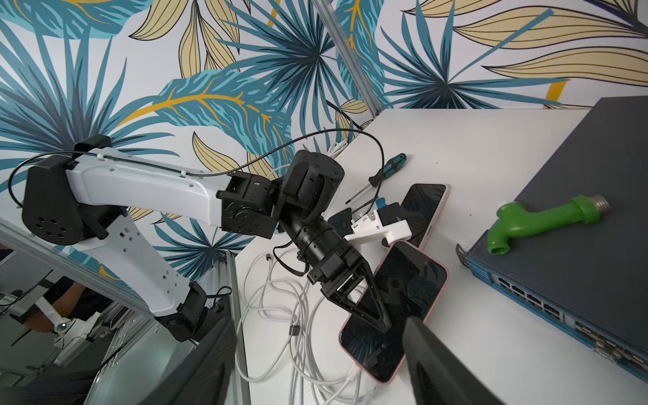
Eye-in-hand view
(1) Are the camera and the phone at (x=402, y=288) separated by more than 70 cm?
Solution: No.
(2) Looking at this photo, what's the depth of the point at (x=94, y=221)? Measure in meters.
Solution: ~0.333 m.
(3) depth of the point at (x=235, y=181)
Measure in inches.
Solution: ~12.4 in.
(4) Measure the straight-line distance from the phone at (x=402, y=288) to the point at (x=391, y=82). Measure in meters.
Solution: ~0.624 m.
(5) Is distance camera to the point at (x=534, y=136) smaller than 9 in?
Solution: No.
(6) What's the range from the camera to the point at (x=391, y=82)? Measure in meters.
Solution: ~0.710 m.
